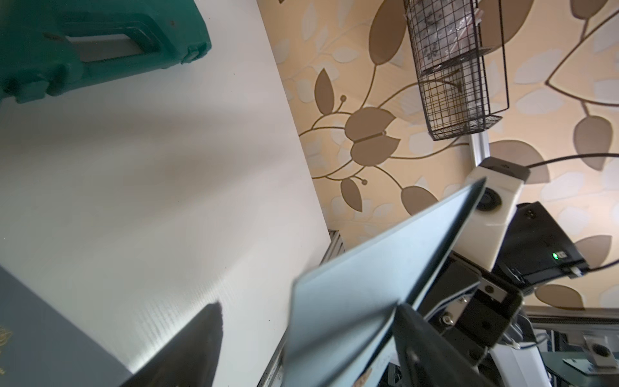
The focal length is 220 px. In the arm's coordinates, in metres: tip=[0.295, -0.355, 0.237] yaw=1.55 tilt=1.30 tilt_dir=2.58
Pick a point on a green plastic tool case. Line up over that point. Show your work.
Green plastic tool case: at (114, 18)
Where the gripper would land: (88, 317)
Offset right in the picture: about -0.090 m, ignoring height (the point only appears right of the landing spot because of the viewpoint)
Offset up in the picture: about 0.230 m
Picture right, in the arm's axes = (cos(yaw), sin(yaw)) = (cos(1.55), sin(1.55)) = (0.021, 1.000)
Picture up, in the arm's axes = (-sin(yaw), cos(yaw)) = (-1.000, 0.021)
Move = offset right * picture right + offset up * picture up = -0.090 * (0.021, 1.000) + 0.230 * (-1.000, 0.021) = (-0.232, -0.085) m
Goal = tip + move = (0.295, -0.355) + (-0.232, -0.085) = (0.063, -0.440) m
Distance to move = sqrt((-0.232)^2 + (-0.085)^2) = 0.247 m
Already lined up (within 0.02 m)? 0.247 >= 0.02, so no
